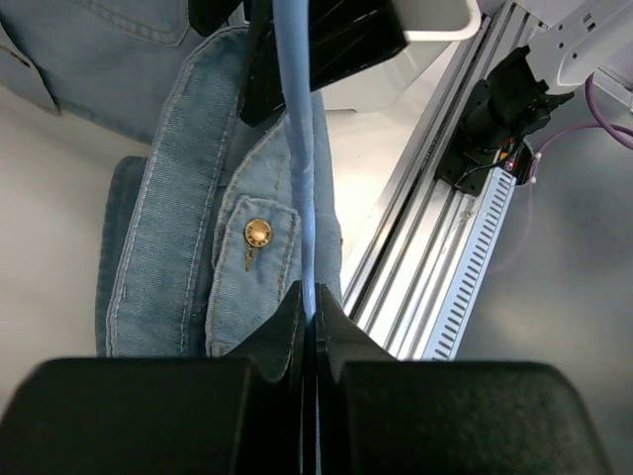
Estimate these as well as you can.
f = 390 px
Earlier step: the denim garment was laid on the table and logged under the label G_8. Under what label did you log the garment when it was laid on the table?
G_8
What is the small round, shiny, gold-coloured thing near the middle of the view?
It is a metal button on a denim garment.
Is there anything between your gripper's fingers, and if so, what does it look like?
Yes, a narrow light-blue strip runs up from between the fingertips.
checking depth order, the spot at column 260, row 337 or the brass button at pixel column 258, row 233 nearer the camera? Answer in a sentence.
Measured from the camera, the closer of the spot at column 260, row 337 and the brass button at pixel column 258, row 233 is the spot at column 260, row 337.
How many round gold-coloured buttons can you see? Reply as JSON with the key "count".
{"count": 1}
